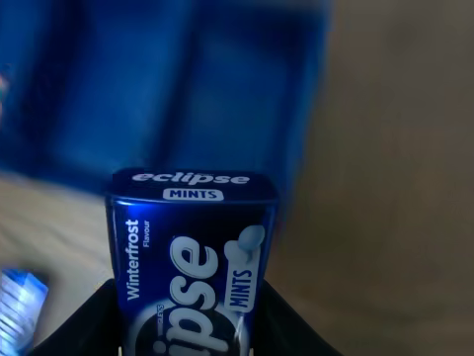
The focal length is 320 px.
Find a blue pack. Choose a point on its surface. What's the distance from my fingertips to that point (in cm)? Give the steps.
Where the fingertips would meet: at (190, 280), depth ≈ 9.9 cm
Blue pack: at (193, 218), depth ≈ 6.1 cm
Forward = object depth − fingertip depth = 6.1 − 9.9 = -3.8 cm
Right of the fingertips ≈ 0.0 cm
Down from the fingertips ≈ -2.4 cm
Distance = √(forward² + right² + down²) = √((-3.8)² + 0.0² + (-2.4)²) = 4.5 cm
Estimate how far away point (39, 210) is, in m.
0.288
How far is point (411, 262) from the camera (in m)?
0.273
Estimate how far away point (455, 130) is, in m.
0.289
